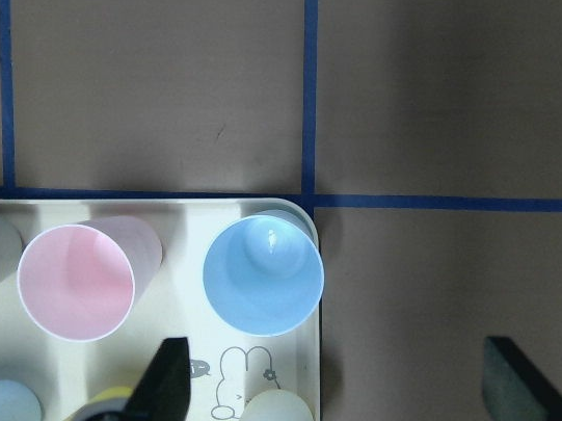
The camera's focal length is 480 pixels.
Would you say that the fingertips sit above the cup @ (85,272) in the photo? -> no
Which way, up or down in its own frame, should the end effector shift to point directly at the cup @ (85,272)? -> down
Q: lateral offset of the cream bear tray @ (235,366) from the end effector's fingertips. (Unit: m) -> 0.067 m to the left
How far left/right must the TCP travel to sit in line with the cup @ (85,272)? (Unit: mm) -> 164 mm to the left
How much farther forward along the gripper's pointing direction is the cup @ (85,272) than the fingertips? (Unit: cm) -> 17.2 cm
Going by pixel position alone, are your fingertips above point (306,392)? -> yes
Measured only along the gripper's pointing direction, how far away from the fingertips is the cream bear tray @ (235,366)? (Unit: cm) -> 21.3 cm
